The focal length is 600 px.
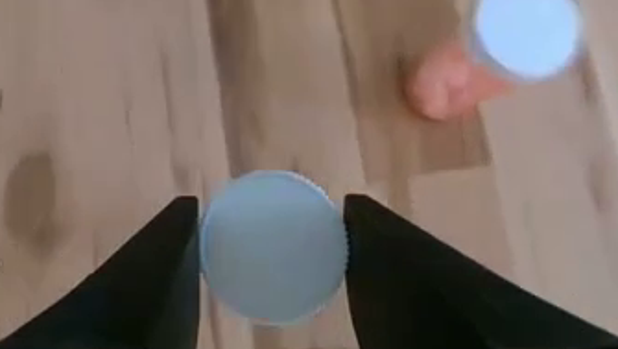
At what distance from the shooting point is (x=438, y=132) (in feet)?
0.675

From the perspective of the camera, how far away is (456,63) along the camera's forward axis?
17.6 cm

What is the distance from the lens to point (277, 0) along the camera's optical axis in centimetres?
20.3

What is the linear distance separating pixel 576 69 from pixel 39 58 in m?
0.184

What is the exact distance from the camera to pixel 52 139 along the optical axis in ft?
0.607

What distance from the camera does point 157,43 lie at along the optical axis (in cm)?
19.5

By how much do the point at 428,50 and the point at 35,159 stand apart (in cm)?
13.7

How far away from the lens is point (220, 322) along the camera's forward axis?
0.187 m

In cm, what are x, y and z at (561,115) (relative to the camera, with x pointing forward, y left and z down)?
(21.3, -8.4, -2.1)

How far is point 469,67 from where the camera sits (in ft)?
0.517

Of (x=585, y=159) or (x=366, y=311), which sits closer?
(x=366, y=311)

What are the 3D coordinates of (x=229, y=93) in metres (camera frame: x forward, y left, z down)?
(0.196, 0.027, -0.027)

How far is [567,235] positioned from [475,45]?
0.088 meters

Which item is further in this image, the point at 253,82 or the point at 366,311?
the point at 253,82

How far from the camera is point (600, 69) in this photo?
8.57 inches

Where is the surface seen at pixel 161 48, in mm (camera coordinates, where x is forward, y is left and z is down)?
(194, 50, -42)

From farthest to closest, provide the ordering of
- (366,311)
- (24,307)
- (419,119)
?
(419,119), (24,307), (366,311)

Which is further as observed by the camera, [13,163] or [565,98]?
[565,98]

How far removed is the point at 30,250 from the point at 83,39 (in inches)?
2.80

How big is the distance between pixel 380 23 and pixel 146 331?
0.167m

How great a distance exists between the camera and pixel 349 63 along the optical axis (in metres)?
0.204

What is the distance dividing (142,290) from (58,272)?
0.419ft

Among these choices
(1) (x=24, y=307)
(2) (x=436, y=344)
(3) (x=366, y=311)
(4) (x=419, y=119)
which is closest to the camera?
(2) (x=436, y=344)
